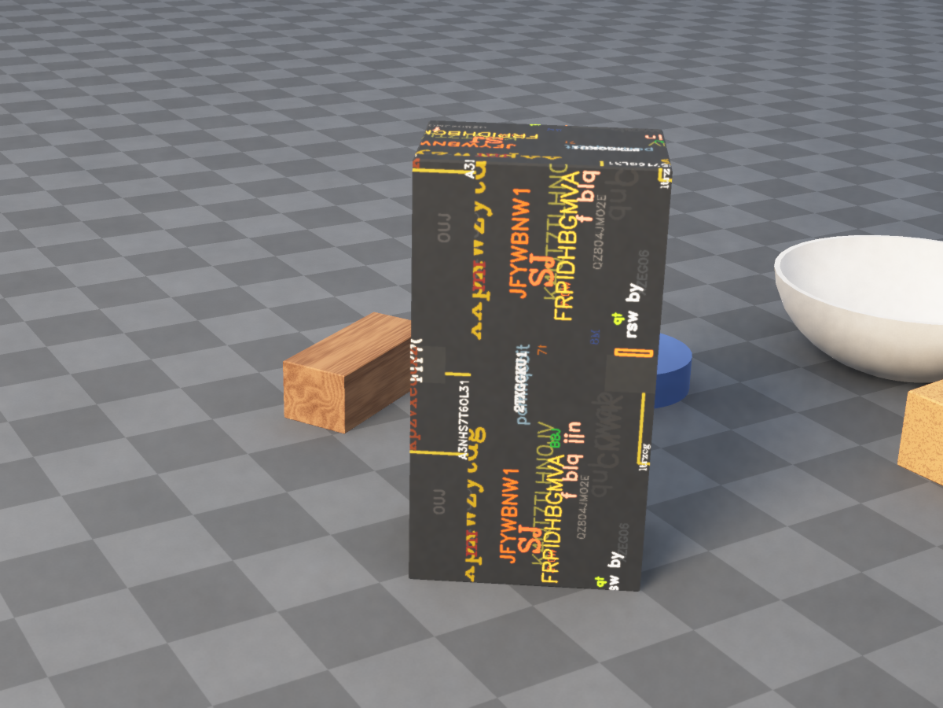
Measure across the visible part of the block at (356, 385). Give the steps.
Real span ≈ 4.7 cm
Endpoints: (330, 336), (372, 414)
Apparent span = √((372 − 330)² + (414 − 336)²) = 89 px
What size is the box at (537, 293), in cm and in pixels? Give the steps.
Real span ≈ 18.1 cm
Endpoints: (526, 584), (544, 125)
Apparent span = √((544 − 526)² + (584 − 125)²) = 459 px
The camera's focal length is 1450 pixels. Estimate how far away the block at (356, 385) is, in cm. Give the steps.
Distance = focal length × real span ÷ apparent span = 1450 × 4.7 ÷ 89 = 76.6 cm
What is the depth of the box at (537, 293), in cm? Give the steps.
Distance = focal length × real span ÷ apparent span = 1450 × 18.1 ÷ 459 = 57.2 cm
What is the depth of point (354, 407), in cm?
70.7
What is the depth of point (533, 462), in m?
0.557
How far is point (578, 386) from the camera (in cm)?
54.4
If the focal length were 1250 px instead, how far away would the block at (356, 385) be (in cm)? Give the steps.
Distance = focal length × real span ÷ apparent span = 1250 × 4.7 ÷ 89 = 66.0 cm
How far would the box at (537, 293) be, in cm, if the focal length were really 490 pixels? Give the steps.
Distance = focal length × real span ÷ apparent span = 490 × 18.1 ÷ 459 = 19.3 cm
